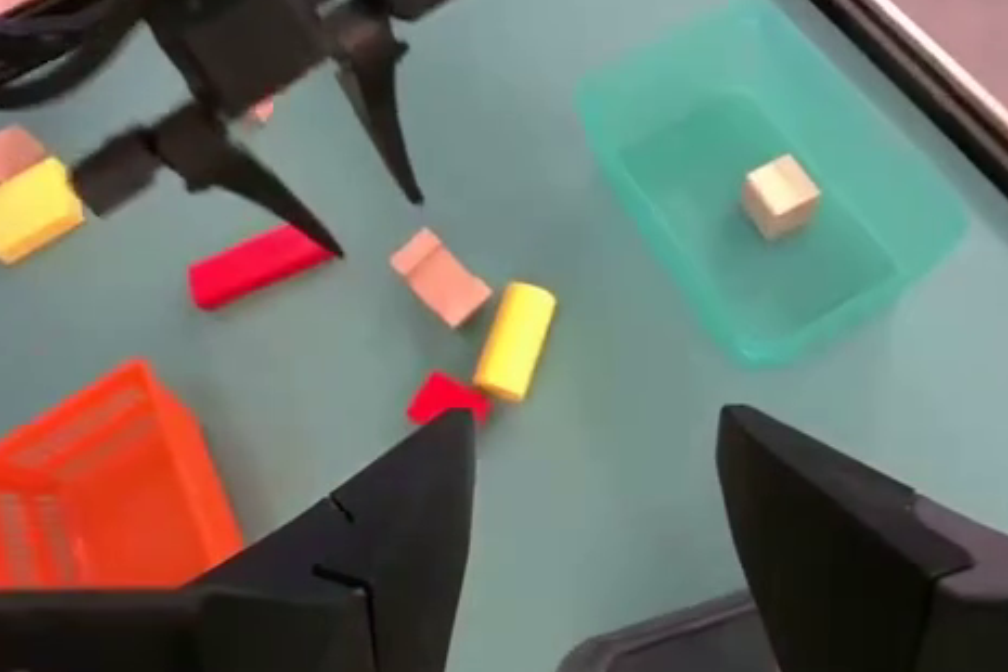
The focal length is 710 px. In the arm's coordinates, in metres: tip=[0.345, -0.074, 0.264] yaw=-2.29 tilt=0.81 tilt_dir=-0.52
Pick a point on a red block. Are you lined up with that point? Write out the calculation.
Red block: at (269, 256)
Spot straight below the gripper: (677, 588)
Offset right in the picture ≈ -0.241 m
Offset up in the picture ≈ 0.197 m
Picture right, in the arm's axes = (cos(yaw), sin(yaw)) = (cos(-2.29), sin(-2.29)) = (-0.659, -0.752)
Picture up, in the arm's axes = (-sin(yaw), cos(yaw)) = (0.752, -0.659)
Move = offset right × picture right + offset up × picture up = -0.241 × (-0.659, -0.752) + 0.197 × (0.752, -0.659) = (0.307, 0.051) m
Target = tip + move = (0.345, -0.074) + (0.307, 0.051) = (0.652, -0.023) m
Length of the move = √(0.307² + 0.051²) = 0.311 m
Lined up (within 0.02 m)? 0.311 ≥ 0.02, so no
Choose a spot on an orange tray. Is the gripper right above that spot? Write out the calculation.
Orange tray: at (100, 512)
Spot straight below the gripper: (677, 588)
Offset right in the picture ≈ -0.330 m
Offset up in the picture ≈ 0.042 m
Picture right, in the arm's axes = (cos(yaw), sin(yaw)) = (cos(-2.29), sin(-2.29)) = (-0.659, -0.752)
Picture up, in the arm's axes = (-sin(yaw), cos(yaw)) = (0.752, -0.659)
Move = offset right × picture right + offset up × picture up = -0.330 × (-0.659, -0.752) + 0.042 × (0.752, -0.659) = (0.249, 0.220) m
Target = tip + move = (0.345, -0.074) + (0.249, 0.220) = (0.594, 0.146) m
Length of the move = √(0.249² + 0.220²) = 0.332 m
Lined up (within 0.02 m)? 0.332 ≥ 0.02, so no
